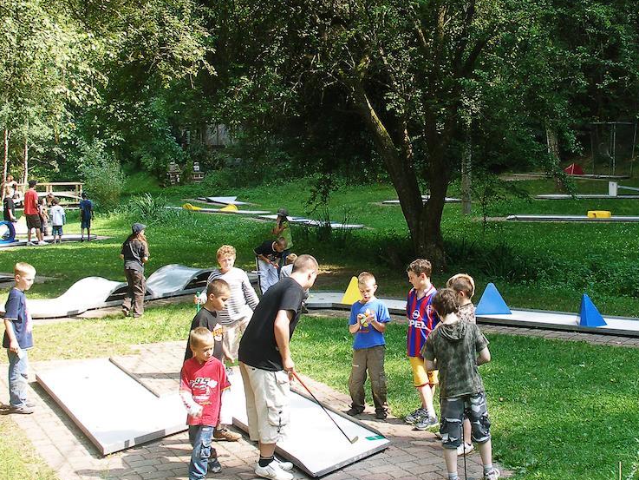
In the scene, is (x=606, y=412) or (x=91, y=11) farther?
(x=91, y=11)

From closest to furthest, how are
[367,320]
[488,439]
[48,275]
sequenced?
1. [488,439]
2. [367,320]
3. [48,275]

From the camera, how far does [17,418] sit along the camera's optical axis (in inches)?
321

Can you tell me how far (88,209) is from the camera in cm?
2504

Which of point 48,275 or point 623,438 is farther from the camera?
point 48,275

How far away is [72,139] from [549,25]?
39.3 m

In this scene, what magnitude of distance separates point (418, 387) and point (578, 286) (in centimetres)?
970

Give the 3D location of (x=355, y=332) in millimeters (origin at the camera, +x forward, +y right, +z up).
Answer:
(7629, 337, -874)

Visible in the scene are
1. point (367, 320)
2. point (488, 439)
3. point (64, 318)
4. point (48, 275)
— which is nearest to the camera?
point (488, 439)

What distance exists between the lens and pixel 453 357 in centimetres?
605

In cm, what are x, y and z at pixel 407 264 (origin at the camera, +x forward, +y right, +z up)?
(1789, 195, -54)

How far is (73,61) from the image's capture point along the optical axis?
12542mm

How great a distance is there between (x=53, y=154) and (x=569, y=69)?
4534 centimetres

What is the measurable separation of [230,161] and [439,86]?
112 feet

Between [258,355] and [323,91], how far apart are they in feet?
35.1

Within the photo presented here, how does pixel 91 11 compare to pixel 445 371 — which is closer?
pixel 445 371

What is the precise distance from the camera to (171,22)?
1542 cm

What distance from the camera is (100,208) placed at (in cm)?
3518

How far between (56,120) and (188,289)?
12.9 ft

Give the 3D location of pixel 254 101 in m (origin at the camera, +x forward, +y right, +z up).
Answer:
(16.03, -1.28, 2.73)

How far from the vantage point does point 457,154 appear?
680 inches

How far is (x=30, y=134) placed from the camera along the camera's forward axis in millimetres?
41017

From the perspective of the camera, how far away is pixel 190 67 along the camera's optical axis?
1622 centimetres
